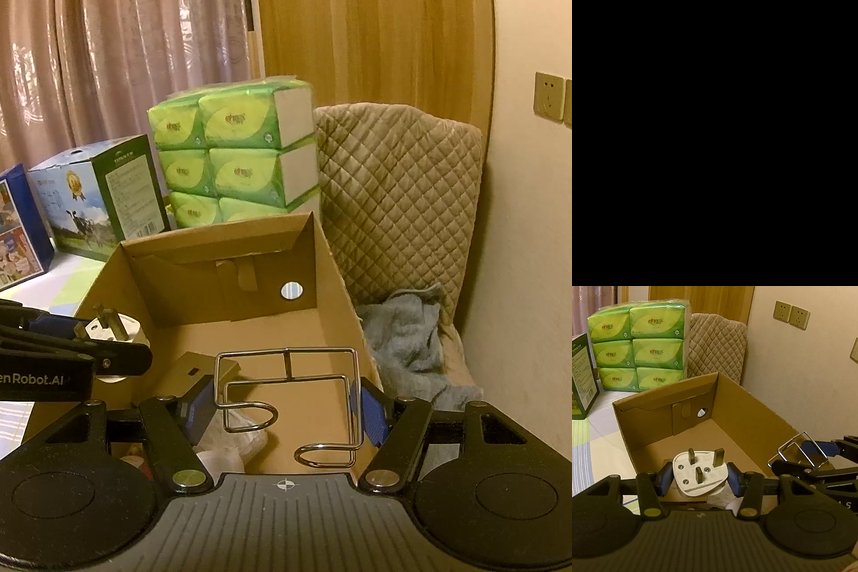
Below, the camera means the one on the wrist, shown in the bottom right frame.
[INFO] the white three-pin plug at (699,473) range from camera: 0.120 m
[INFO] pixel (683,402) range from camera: 0.303 m
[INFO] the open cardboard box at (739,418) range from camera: 0.323 m
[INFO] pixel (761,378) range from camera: 0.791 m
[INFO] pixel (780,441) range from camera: 0.259 m
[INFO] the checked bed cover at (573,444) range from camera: 0.275 m
